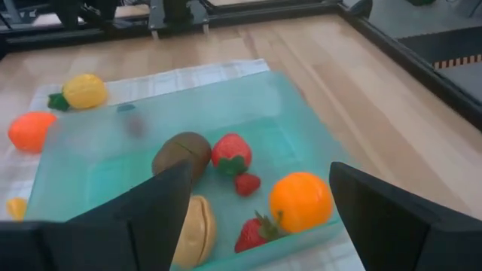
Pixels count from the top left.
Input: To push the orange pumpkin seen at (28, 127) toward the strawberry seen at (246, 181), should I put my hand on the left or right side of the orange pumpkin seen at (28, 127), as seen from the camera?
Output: left
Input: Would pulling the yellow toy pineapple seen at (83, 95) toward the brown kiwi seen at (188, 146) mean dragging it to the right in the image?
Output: yes
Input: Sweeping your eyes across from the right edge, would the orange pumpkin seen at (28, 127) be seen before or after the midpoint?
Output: after
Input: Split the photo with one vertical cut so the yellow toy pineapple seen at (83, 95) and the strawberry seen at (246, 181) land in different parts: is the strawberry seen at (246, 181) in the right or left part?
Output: right
